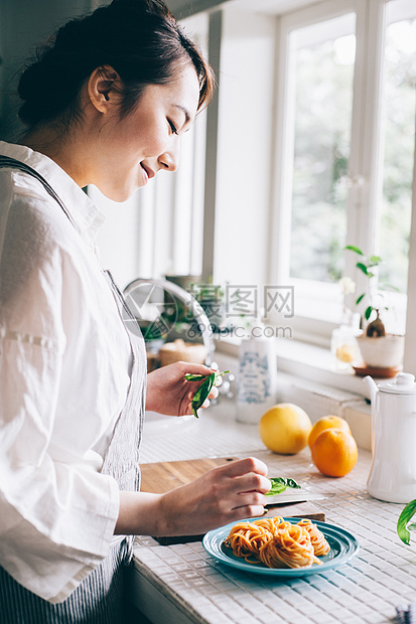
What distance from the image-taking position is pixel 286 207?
2385 millimetres

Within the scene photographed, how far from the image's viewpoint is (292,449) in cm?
147

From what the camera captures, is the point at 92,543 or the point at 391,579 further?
the point at 391,579

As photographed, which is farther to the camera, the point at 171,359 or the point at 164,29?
the point at 171,359

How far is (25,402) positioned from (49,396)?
27 mm

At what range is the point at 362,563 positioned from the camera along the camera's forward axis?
0.96 meters

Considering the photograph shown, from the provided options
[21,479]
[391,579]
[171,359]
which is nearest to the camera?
[21,479]

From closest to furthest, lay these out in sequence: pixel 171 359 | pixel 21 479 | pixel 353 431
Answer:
1. pixel 21 479
2. pixel 353 431
3. pixel 171 359

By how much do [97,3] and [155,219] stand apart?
913mm

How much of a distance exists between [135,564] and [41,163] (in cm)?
59

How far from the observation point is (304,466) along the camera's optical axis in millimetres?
1414

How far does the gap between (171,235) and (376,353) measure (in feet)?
4.59

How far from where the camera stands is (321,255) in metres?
2.27

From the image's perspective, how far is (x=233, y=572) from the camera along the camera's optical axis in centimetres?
93

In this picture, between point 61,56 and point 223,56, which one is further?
point 223,56

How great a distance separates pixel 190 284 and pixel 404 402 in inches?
42.9

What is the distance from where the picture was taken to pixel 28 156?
880mm

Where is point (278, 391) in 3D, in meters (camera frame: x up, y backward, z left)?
(-0.22, -1.86, -0.20)

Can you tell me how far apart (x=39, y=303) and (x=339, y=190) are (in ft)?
5.31

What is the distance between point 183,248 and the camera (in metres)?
2.84

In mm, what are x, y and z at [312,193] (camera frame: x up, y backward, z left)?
(404, -2291, -358)

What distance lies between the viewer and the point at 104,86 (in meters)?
0.93

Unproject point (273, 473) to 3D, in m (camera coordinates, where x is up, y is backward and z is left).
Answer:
(-0.33, -1.35, -0.13)
